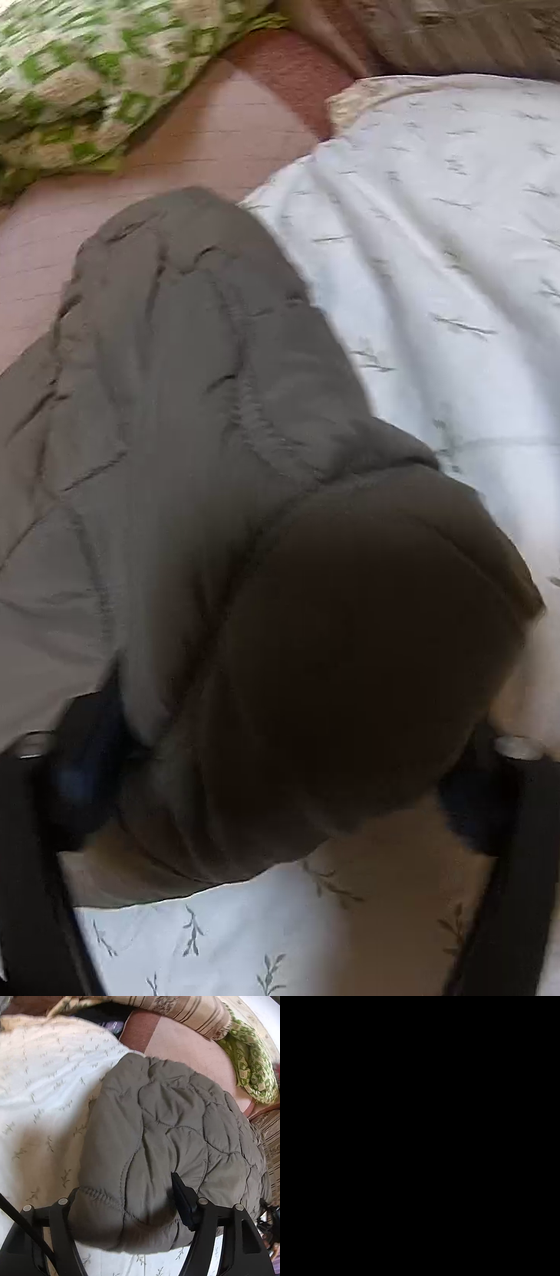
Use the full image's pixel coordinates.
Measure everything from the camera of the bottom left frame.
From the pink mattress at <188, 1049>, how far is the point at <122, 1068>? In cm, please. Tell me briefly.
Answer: 38.7 cm
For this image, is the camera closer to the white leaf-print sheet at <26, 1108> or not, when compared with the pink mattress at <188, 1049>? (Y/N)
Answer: Y
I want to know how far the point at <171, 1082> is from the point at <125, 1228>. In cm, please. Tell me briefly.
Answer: Straight line: 18.3 cm.
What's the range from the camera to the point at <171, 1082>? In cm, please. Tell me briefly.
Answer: About 17.8 cm.
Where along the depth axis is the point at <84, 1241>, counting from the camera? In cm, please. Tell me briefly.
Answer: Roughly 6.3 cm from the viewpoint.
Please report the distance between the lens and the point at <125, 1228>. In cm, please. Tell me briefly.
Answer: 7.6 cm, roughly.
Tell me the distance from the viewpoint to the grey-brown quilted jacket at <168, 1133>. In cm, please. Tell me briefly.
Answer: Maybe 12.8 cm.
